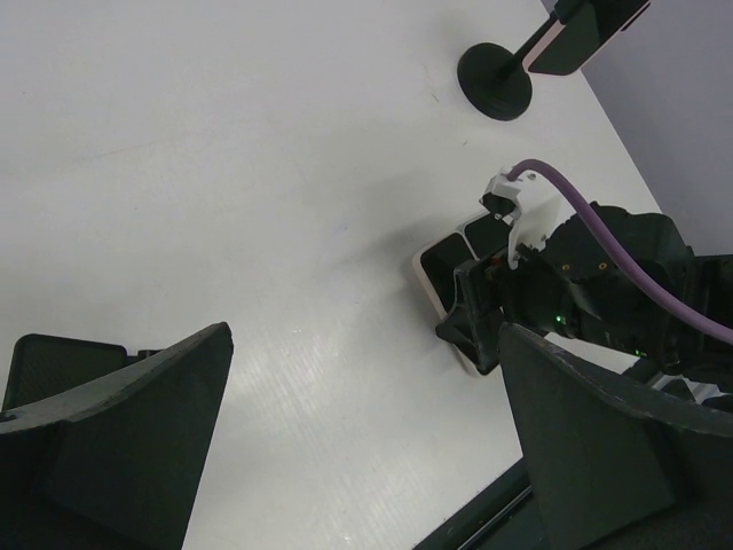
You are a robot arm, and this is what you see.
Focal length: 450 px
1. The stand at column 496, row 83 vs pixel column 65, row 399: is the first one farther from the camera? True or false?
true
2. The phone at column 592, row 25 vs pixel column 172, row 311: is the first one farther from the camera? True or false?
true
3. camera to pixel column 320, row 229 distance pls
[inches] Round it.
That's 18 inches.
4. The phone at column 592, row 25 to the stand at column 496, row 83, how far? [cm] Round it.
Straight line: 15 centimeters.
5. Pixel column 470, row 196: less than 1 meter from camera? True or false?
true
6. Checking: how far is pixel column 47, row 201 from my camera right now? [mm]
373 millimeters or so.
